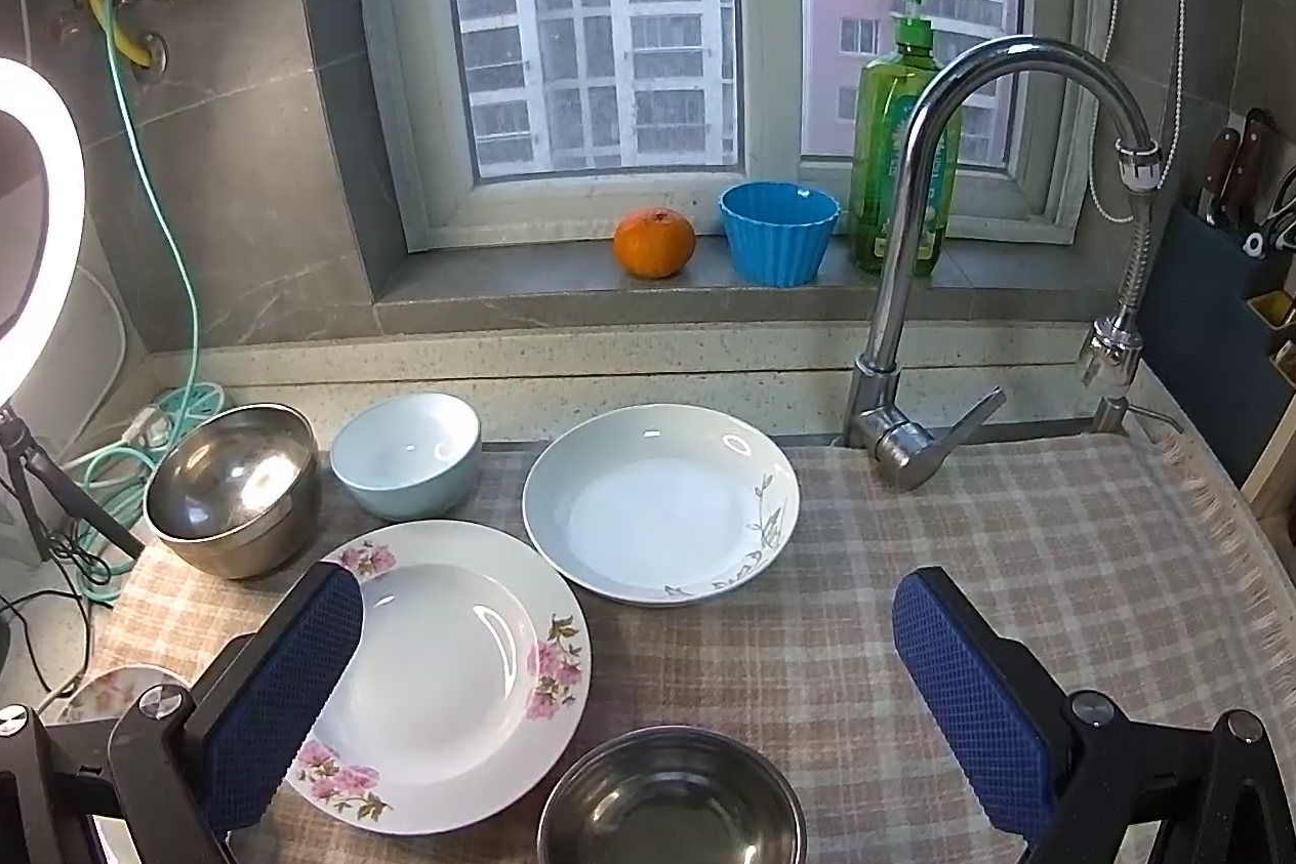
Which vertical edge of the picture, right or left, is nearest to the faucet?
right
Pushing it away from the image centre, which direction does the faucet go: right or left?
right
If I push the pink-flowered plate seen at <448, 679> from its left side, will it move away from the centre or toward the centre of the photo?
toward the centre
